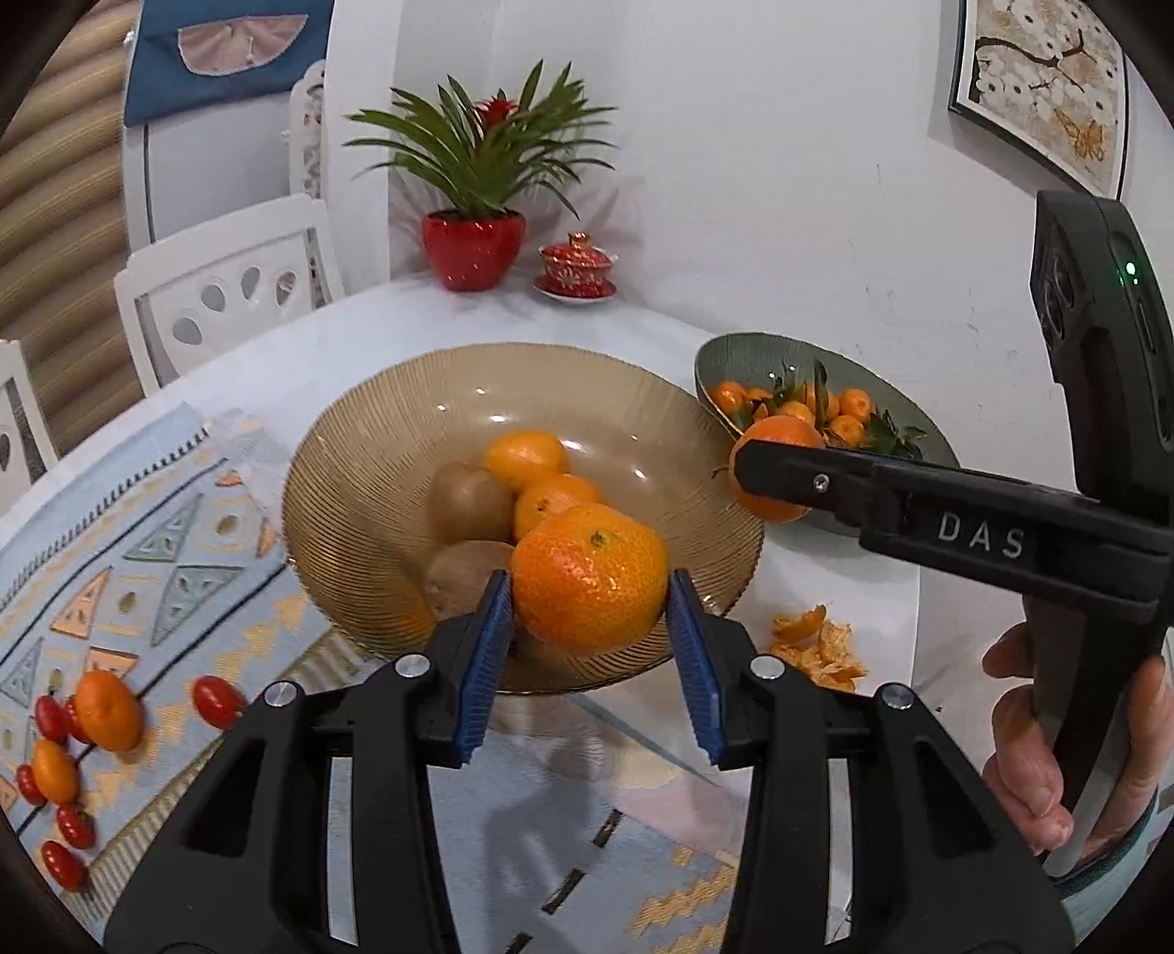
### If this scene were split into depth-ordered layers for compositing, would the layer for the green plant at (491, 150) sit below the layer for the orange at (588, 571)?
yes

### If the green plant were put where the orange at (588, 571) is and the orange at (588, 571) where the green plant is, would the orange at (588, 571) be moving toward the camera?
no

